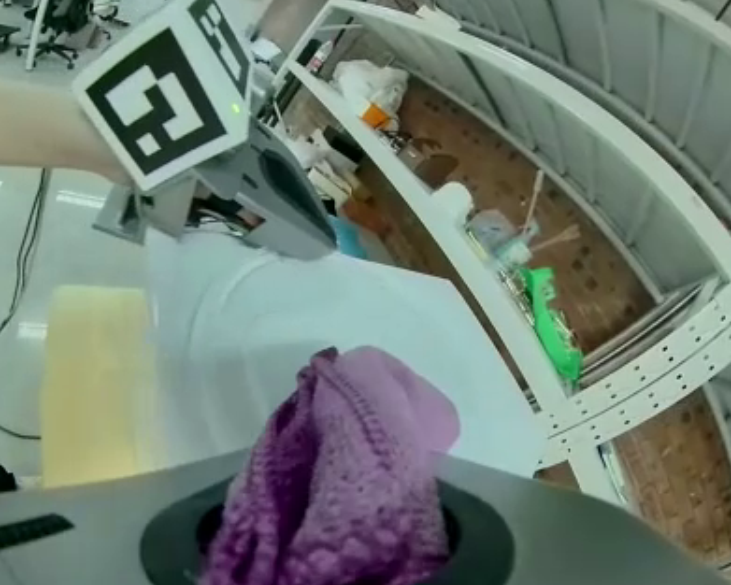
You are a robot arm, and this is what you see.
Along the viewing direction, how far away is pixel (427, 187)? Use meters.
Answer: 0.812 m
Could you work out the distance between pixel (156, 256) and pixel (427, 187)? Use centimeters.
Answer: 79.3 cm
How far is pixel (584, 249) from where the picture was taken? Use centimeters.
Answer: 97.5 cm
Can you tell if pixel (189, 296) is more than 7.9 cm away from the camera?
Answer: yes
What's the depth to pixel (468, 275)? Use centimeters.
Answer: 61.2 cm
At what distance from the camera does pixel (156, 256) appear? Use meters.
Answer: 0.142 m
